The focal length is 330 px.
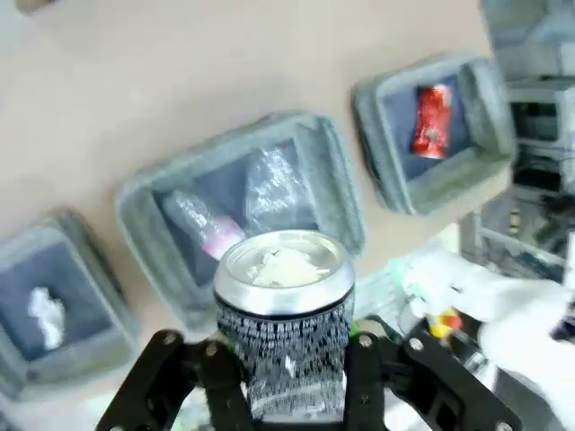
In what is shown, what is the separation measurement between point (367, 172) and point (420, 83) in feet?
0.619

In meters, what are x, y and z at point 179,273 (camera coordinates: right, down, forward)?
(-0.158, 0.076, 0.442)

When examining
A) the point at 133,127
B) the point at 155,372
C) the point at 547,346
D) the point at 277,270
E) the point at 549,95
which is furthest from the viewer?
the point at 549,95

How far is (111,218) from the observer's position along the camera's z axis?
397 mm

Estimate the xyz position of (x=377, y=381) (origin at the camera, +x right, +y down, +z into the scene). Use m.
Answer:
(0.027, 0.050, 0.090)

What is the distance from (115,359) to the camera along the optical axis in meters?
0.393

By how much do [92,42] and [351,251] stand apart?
0.471m

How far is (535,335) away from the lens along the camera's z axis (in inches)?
17.43

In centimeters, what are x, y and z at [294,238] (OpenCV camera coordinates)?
(0.2, 0.7, 12.6)

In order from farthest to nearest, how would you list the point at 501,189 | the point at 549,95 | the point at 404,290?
1. the point at 549,95
2. the point at 404,290
3. the point at 501,189

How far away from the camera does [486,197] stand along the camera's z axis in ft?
2.140

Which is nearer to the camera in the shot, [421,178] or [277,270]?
[277,270]

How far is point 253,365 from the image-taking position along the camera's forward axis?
0.104 m

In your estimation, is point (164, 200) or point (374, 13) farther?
point (374, 13)

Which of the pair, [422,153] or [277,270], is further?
[422,153]

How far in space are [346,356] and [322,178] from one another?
38.4 cm

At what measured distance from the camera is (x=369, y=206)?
0.537m

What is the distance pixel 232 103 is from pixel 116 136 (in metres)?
0.162

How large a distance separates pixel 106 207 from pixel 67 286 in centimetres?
13.6

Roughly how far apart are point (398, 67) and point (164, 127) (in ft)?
1.265

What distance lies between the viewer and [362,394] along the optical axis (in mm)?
86

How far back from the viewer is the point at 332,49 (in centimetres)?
44.4

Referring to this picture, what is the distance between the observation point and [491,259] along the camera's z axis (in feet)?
7.047
